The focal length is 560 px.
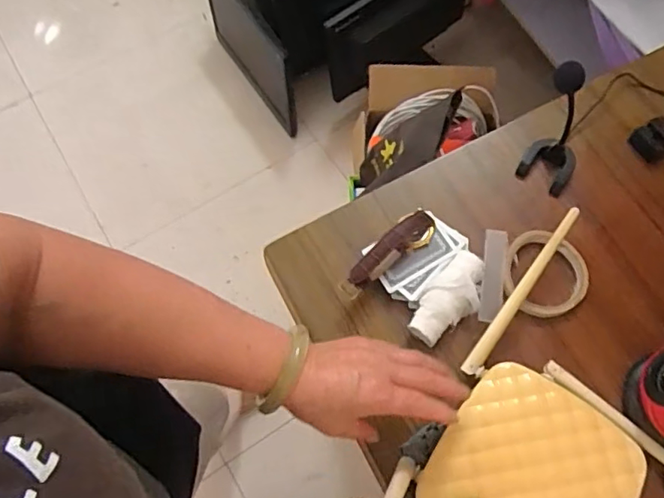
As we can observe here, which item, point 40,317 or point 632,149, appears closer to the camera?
point 40,317

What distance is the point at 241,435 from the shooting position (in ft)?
4.050

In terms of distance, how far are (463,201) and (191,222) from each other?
0.960 metres

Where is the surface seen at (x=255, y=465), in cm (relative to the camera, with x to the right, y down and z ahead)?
(-16.3, 46.3, 121.9)

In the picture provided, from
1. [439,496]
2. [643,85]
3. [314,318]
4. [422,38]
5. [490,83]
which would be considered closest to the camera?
[439,496]

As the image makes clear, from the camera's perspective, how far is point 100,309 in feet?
1.238

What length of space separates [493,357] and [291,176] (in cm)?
106.9

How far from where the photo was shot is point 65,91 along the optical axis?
5.510 feet

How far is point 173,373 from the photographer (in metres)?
0.415

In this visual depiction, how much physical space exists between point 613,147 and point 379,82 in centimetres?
66.7

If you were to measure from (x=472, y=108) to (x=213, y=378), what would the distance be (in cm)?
92.5

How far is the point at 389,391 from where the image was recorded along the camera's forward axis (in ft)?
1.425

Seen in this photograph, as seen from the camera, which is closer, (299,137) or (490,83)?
(490,83)

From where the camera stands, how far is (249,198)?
4.995 feet

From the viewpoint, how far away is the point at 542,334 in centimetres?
55.7

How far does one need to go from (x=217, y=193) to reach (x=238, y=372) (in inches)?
46.35

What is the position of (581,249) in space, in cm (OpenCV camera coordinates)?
(27.5, 0.0, 59.6)

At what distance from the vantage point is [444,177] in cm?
63.8

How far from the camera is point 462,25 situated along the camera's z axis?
5.691 ft

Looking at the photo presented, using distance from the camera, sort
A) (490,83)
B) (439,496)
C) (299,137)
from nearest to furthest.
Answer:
(439,496) < (490,83) < (299,137)

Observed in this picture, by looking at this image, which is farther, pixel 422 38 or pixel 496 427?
pixel 422 38

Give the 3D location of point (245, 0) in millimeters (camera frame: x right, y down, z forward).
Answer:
(-214, -622, 1435)

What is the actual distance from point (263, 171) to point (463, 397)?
1147 mm
